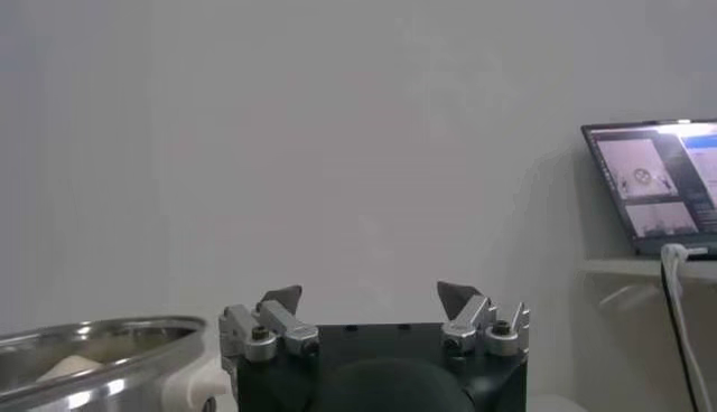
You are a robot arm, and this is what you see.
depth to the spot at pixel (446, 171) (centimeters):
70
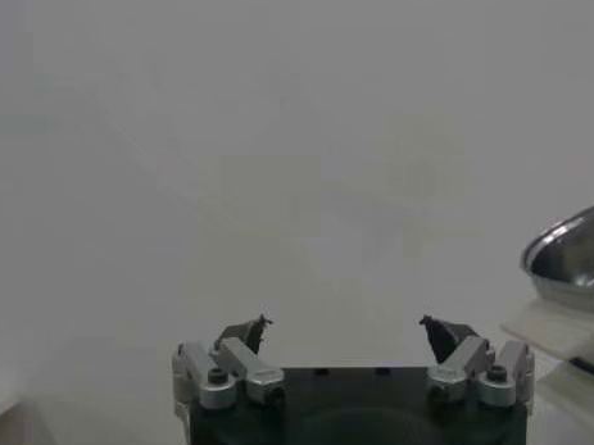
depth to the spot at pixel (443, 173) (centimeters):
63
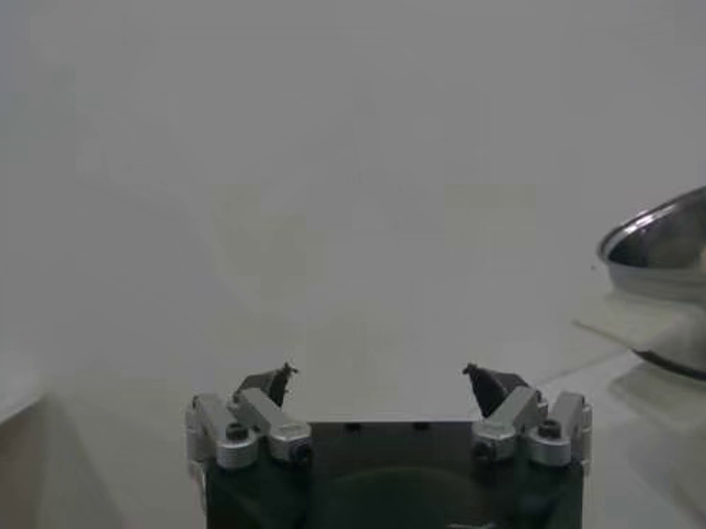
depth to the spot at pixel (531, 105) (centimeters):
62
